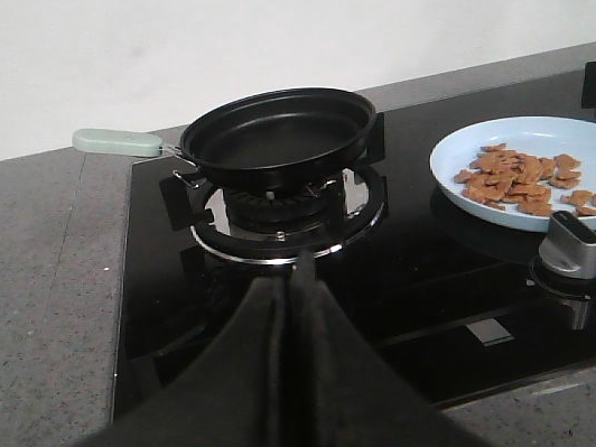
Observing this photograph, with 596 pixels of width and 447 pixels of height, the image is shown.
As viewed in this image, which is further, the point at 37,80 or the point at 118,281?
the point at 37,80

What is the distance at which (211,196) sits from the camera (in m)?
0.515

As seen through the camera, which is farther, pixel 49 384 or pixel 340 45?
pixel 340 45

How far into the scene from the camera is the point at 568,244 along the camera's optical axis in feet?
1.208

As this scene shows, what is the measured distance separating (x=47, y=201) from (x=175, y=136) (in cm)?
18.2

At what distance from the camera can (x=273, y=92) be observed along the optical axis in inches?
20.78

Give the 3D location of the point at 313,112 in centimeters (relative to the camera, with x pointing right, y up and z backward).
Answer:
(1.4, 10.6, -51.9)

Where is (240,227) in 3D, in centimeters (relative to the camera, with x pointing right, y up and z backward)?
(-4.9, -0.4, -46.9)

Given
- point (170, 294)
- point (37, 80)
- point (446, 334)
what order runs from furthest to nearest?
point (37, 80), point (170, 294), point (446, 334)

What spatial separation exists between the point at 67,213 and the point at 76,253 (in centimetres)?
8.5

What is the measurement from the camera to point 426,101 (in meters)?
0.701

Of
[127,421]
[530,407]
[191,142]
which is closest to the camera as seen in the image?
[127,421]

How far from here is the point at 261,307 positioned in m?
0.106

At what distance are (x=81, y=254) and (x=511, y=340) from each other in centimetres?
36.2

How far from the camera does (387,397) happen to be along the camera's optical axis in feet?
0.243

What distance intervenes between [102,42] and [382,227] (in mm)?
423

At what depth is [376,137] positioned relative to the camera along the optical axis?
1.705 ft

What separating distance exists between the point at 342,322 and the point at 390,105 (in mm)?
641

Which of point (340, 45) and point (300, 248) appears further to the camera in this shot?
point (340, 45)

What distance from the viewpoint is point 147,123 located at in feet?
2.367

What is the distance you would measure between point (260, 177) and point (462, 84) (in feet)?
1.463

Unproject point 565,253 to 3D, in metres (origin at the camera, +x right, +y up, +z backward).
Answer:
(0.179, -0.020, -0.373)

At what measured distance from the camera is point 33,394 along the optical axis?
36.4 centimetres
